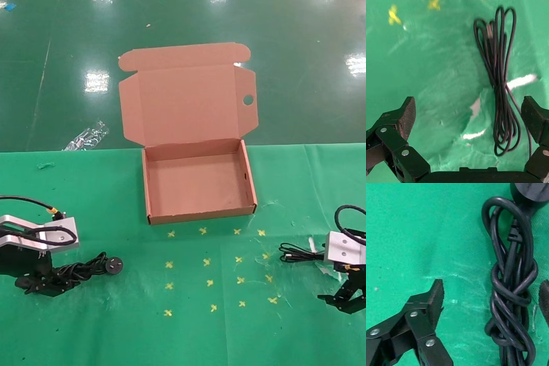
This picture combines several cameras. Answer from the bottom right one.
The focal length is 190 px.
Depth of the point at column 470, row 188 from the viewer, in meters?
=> Around 0.16 meters.
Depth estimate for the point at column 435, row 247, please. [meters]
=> Roughly 0.17 meters from the viewpoint.
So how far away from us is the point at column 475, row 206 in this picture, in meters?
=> 0.16 meters from the camera.
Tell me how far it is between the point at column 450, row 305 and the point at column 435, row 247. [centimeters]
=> approx 5 centimeters
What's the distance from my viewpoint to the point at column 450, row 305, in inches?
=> 7 inches from the camera.
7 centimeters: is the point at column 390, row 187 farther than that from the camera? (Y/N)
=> Y
